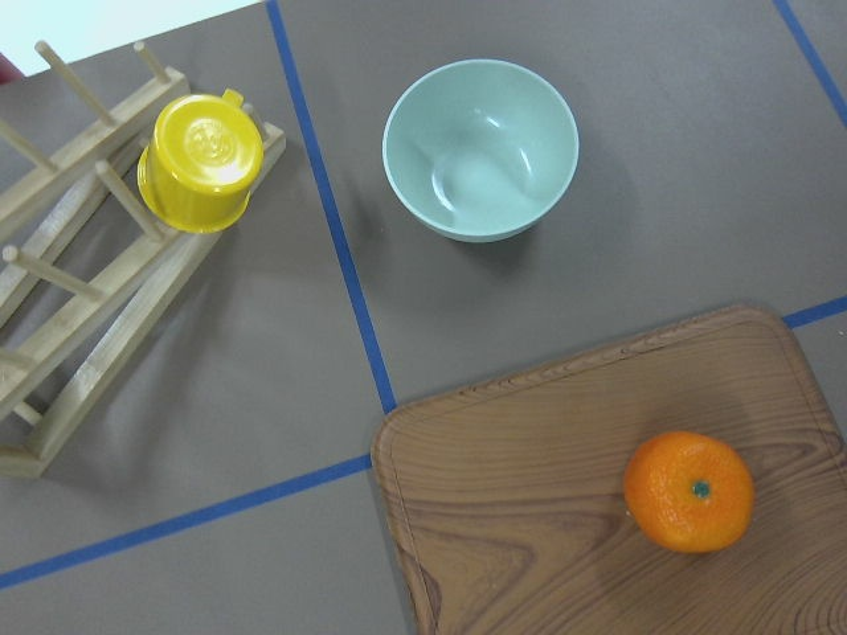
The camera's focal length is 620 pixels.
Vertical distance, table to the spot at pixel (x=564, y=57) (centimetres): 0
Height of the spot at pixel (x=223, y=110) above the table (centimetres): 10
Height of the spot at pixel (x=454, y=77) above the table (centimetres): 5
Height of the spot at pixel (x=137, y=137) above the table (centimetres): 2
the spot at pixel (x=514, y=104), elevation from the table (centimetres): 3
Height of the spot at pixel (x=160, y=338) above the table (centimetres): 0
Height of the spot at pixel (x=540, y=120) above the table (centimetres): 4
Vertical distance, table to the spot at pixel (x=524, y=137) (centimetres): 2
